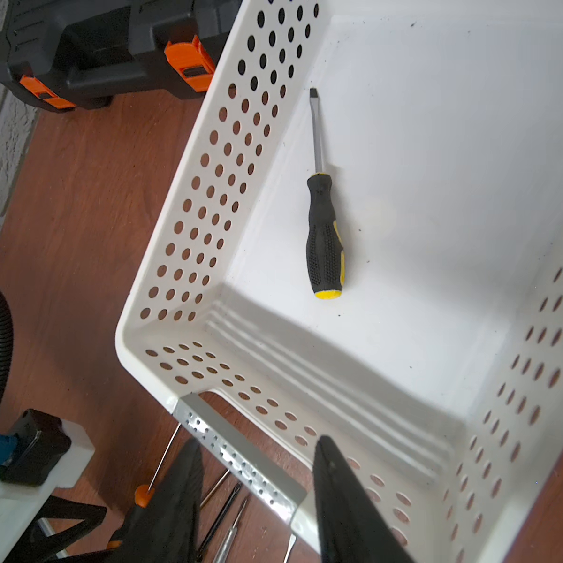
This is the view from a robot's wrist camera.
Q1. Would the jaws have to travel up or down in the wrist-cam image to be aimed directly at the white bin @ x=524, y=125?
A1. Up

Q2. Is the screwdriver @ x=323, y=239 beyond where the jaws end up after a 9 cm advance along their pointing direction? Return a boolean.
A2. True

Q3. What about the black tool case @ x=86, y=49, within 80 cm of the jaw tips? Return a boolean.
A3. True

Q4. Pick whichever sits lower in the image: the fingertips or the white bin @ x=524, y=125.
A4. The fingertips

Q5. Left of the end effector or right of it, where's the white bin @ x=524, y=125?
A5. Right

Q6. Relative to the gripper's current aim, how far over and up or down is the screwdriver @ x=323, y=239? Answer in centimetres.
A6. 4.5 cm right, then 1.3 cm up

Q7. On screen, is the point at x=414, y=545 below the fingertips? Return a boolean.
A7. True

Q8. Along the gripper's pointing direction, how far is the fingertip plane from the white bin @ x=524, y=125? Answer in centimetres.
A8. Approx. 13.5 cm

